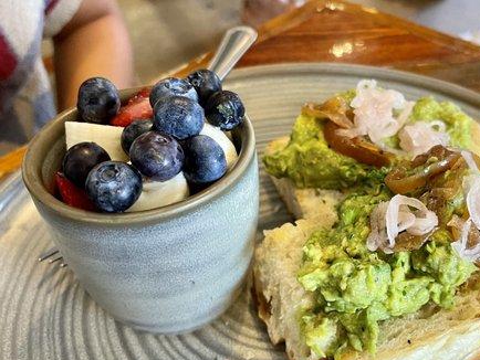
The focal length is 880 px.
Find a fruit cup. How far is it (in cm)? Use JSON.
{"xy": [155, 242], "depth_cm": 28.3}
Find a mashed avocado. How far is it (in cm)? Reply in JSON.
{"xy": [344, 168], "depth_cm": 35.2}
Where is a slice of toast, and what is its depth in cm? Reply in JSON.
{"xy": [403, 335], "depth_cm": 31.4}
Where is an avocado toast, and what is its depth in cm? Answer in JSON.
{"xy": [404, 257], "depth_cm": 30.2}
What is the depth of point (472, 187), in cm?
31.5
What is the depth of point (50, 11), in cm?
46.0
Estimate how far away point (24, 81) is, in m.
0.460
